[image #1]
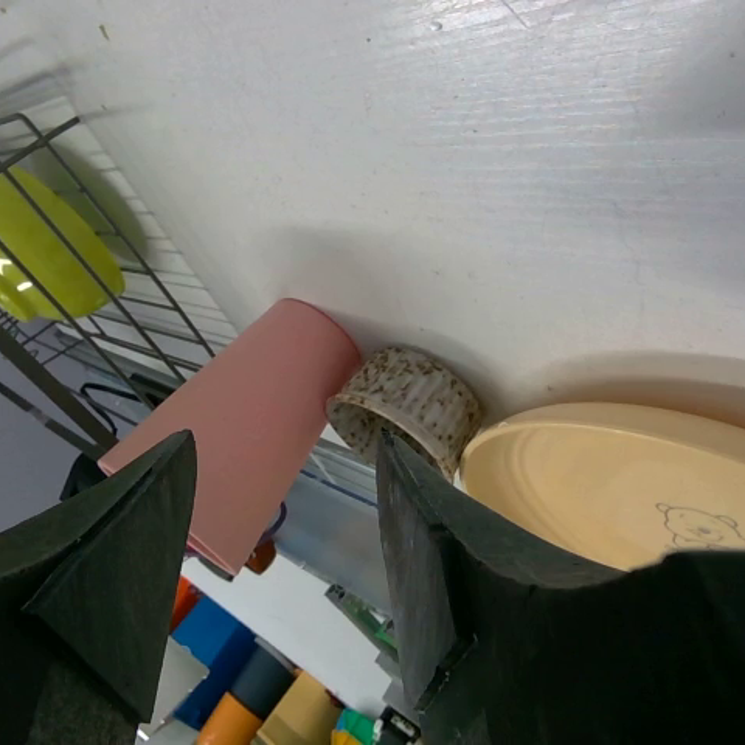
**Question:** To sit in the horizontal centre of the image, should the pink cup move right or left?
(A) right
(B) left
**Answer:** A

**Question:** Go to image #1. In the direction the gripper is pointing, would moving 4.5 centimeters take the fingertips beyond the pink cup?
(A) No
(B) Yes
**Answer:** A

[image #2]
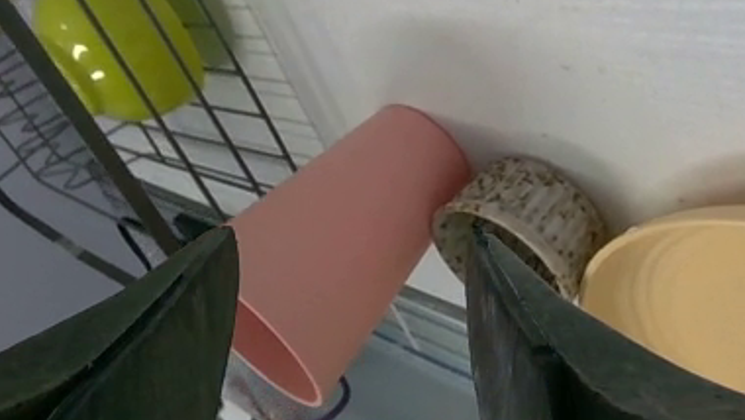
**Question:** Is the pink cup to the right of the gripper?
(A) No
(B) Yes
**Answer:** A

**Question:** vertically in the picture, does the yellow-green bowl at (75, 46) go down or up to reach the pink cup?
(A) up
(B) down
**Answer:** B

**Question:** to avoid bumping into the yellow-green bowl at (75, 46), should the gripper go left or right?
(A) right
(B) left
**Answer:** A

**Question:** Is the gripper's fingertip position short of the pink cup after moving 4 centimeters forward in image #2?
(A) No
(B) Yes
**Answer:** B

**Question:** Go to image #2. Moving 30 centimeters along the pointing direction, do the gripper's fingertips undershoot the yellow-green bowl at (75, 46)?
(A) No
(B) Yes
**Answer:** A

